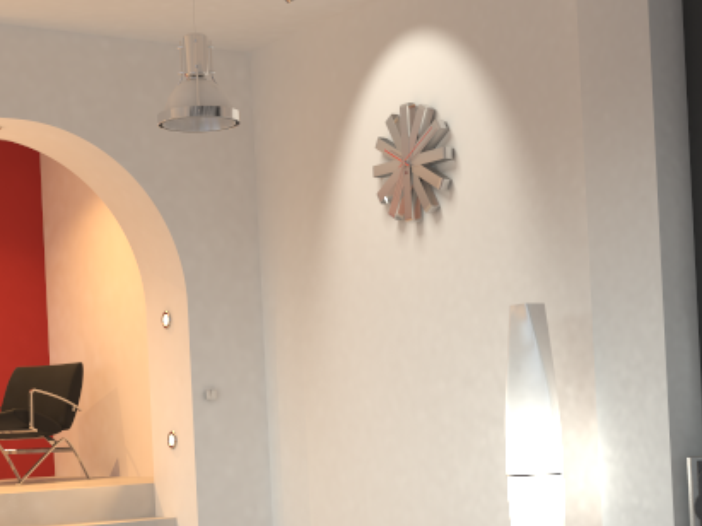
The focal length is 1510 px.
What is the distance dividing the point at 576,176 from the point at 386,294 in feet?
4.86

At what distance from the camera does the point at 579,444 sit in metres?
6.72

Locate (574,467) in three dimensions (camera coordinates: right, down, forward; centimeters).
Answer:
(100, 91, 674)

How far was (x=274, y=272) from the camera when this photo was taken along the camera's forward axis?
8794 millimetres

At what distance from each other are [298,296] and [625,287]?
8.99ft

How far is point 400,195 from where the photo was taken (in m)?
7.72

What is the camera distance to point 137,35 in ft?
27.9

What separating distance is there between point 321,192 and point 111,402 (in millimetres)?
2875

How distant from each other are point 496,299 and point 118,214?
106 inches

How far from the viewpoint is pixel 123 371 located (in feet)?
33.8

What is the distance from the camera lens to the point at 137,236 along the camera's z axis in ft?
29.1

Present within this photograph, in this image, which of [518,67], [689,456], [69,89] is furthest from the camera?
[69,89]

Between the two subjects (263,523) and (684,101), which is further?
(263,523)

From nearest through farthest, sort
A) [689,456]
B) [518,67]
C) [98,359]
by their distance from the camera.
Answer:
[689,456] → [518,67] → [98,359]

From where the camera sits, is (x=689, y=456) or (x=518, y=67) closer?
(x=689, y=456)

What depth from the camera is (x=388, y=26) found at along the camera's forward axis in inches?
313

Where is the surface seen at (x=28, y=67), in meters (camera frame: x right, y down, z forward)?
(-1.72, -1.04, 8.20)

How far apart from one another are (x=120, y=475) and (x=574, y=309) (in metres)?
4.58

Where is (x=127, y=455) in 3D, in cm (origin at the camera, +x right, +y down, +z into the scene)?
(-153, 131, 1026)

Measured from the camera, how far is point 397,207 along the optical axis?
7.74m

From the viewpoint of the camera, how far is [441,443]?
751 centimetres

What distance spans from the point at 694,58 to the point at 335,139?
2.53 metres
